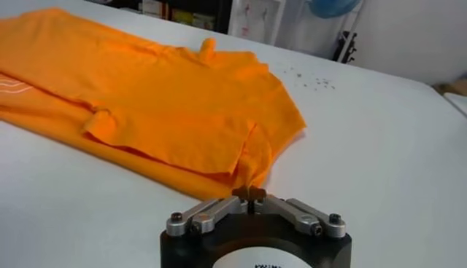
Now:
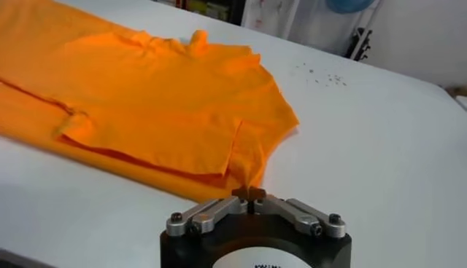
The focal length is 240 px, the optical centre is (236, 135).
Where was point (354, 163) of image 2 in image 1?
[352, 169]
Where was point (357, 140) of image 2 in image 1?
[353, 145]
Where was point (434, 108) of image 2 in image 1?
[426, 106]
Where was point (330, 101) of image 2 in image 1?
[322, 105]
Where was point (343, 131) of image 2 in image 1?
[337, 136]
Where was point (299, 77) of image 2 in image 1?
[289, 82]
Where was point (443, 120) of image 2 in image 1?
[436, 118]
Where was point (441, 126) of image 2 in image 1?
[435, 124]
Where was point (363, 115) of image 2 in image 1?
[356, 118]
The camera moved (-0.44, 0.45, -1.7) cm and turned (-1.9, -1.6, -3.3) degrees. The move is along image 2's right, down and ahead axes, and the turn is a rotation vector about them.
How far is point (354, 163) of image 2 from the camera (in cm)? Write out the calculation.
In image 1: (352, 169)
Lens distortion: small
With the camera's turn undone = (352, 169) rotated by (1.9, 1.6, 3.3) degrees = (358, 168)
Disparity in y = 168 − 163 = 5 px, too small to triangulate
Depth by eye ≈ 29.8 cm
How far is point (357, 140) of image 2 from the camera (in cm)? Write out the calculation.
In image 1: (353, 145)
Lens distortion: small
With the camera's turn undone = (353, 145) rotated by (1.9, 1.6, 3.3) degrees = (361, 144)
Disparity in x = 361 − 357 = 4 px, too small to triangulate
Depth by eye ≈ 33.7 cm
